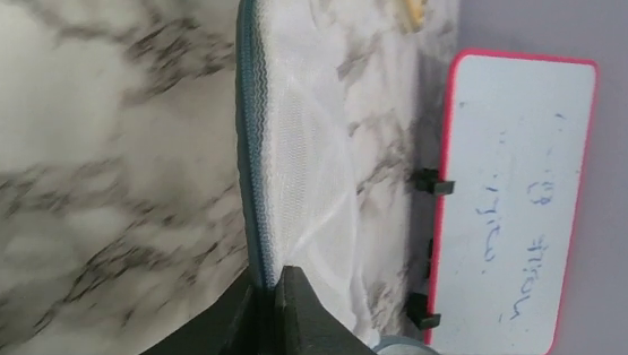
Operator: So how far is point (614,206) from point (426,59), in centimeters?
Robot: 37.2 centimeters.
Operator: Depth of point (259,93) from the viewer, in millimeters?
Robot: 128 millimeters.
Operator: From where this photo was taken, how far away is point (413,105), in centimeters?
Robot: 50.6 centimeters.
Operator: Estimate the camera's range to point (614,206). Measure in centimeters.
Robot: 69.0 centimeters.
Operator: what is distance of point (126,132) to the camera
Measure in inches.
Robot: 6.0 inches.
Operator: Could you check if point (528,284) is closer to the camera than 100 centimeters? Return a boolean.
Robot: True
